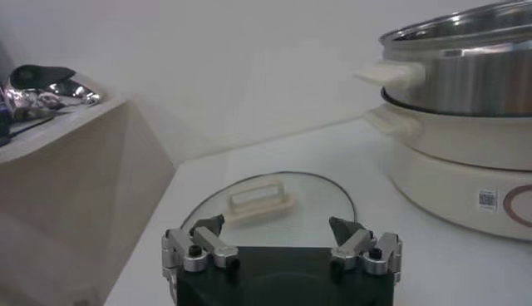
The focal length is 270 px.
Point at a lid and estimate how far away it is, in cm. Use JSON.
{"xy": [278, 206], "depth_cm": 39.6}
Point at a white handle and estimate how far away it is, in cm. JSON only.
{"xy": [394, 75], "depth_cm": 27.9}
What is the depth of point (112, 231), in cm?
80.9
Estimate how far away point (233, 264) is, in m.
0.145
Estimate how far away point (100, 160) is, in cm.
71.4
